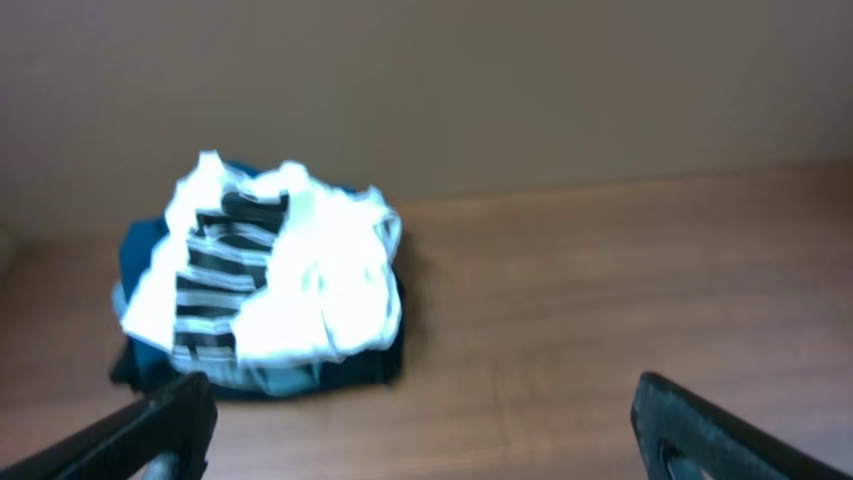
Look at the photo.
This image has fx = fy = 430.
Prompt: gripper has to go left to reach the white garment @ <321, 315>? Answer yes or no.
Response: Yes

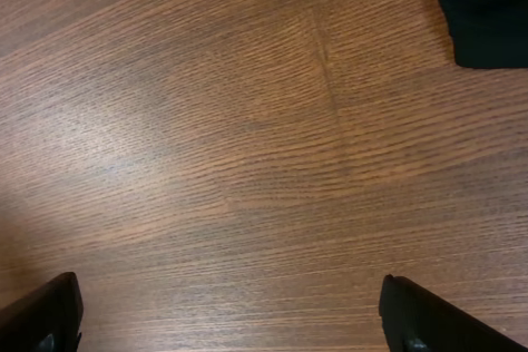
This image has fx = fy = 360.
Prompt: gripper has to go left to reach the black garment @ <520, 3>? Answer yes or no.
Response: No

